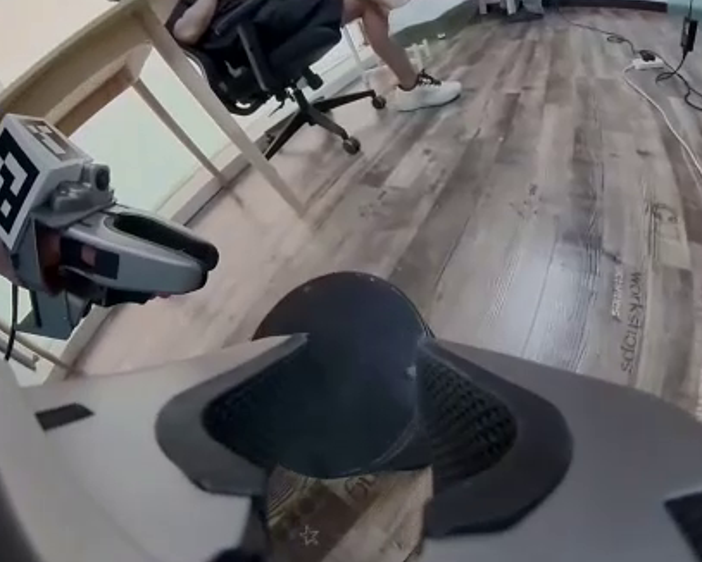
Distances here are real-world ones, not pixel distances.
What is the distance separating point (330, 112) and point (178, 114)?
88.8 centimetres

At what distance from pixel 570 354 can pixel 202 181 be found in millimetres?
1563

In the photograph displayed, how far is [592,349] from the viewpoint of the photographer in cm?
34.1

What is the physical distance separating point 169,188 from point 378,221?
1359 millimetres

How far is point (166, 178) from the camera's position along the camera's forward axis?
4.158 feet

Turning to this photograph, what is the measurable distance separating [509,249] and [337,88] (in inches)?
65.49

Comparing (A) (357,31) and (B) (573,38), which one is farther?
(A) (357,31)

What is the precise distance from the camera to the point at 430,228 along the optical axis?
1.976ft

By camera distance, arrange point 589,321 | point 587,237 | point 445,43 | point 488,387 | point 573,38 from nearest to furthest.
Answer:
point 488,387 < point 589,321 < point 587,237 < point 573,38 < point 445,43

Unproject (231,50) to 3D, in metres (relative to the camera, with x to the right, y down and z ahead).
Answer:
(-0.474, -0.835, 0.691)

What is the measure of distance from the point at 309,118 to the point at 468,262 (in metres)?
0.965

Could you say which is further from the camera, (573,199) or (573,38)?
(573,38)

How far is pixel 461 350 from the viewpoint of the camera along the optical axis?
0.091 meters

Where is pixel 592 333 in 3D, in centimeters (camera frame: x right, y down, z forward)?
(39.9, 11.2, 35.1)

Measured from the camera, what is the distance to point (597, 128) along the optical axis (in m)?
0.509

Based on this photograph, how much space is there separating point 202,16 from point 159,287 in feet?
3.700

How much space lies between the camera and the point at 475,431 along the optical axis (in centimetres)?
7.5

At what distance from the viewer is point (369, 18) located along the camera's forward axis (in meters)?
0.622

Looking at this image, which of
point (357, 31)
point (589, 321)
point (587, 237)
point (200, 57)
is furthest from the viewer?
point (357, 31)

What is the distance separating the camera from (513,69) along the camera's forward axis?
84.4 centimetres

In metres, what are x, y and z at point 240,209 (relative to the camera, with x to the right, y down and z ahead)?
(-0.476, -0.290, 1.041)

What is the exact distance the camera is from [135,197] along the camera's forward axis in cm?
118.5
